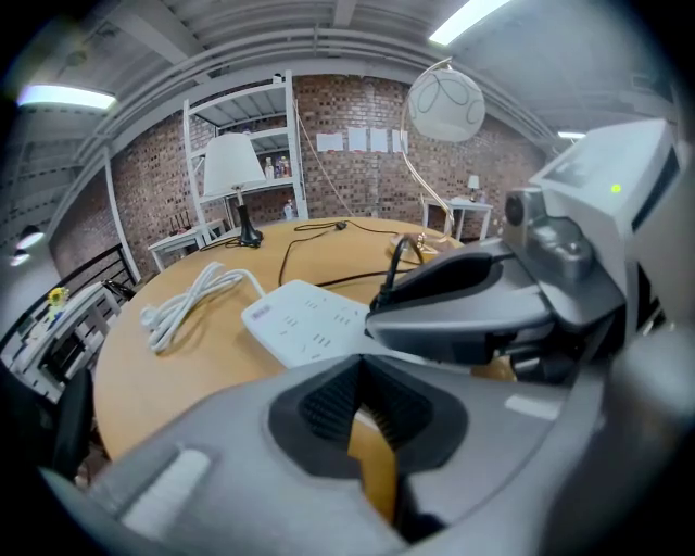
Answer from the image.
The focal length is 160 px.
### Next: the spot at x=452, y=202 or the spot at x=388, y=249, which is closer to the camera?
The spot at x=388, y=249.

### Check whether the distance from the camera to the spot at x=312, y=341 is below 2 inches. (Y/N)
N.

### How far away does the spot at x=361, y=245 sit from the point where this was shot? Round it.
About 16 inches.

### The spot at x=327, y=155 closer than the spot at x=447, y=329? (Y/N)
N.

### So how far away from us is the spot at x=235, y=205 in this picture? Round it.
About 59 inches.

